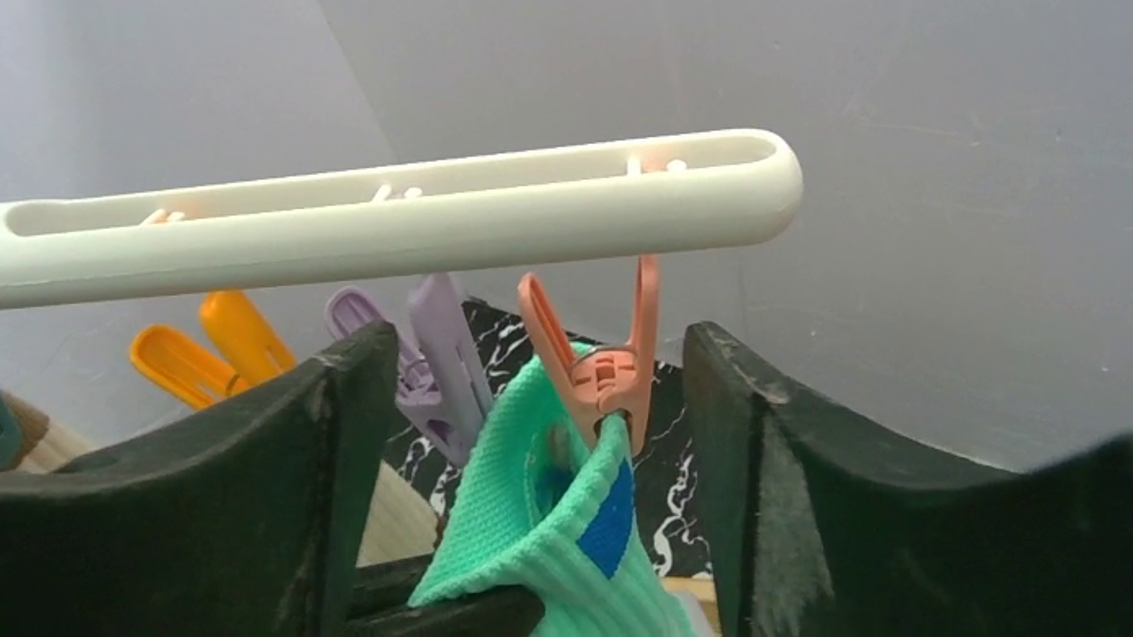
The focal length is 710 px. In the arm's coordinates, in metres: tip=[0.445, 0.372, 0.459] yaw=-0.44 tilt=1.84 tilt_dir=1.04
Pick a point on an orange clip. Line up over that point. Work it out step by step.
Orange clip: pixel (604, 379)
Where the gripper would land: (590, 457)
Error right in the picture: about 0.007 m
Error up in the picture: about 0.015 m
Picture right, in the arm's axes = (cos(yaw), sin(yaw)) = (cos(-0.44), sin(-0.44)) = (0.905, -0.426)
Picture up, in the arm's axes = (-sin(yaw), cos(yaw)) = (0.426, 0.905)
Move = error right * picture right + error up * picture up = 0.007 * (0.905, -0.426) + 0.015 * (0.426, 0.905) = (0.013, 0.011) m
New position = tip + move = (0.445, 0.372) + (0.013, 0.011) = (0.458, 0.383) m
Distance to move = sqrt(0.013^2 + 0.011^2) = 0.017 m
Already lined up (within 0.02 m)? 0.017 < 0.02, so yes
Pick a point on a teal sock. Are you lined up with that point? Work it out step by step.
Teal sock: pixel (541, 534)
Where the gripper would land: (590, 457)
Error right in the picture: about -0.013 m
Error up in the picture: about -0.018 m
Picture right, in the arm's axes = (cos(yaw), sin(yaw)) = (cos(-0.44), sin(-0.44)) = (0.905, -0.426)
Picture up, in the arm's axes = (-sin(yaw), cos(yaw)) = (0.426, 0.905)
Move = error right * picture right + error up * picture up = -0.013 * (0.905, -0.426) + (-0.018) * (0.426, 0.905) = (-0.019, -0.011) m
New position = tip + move = (0.445, 0.372) + (-0.019, -0.011) = (0.426, 0.361) m
Distance to move = sqrt((-0.019)^2 + (-0.011)^2) = 0.022 m
Lined up (within 0.02 m)? 0.022 >= 0.02, so no
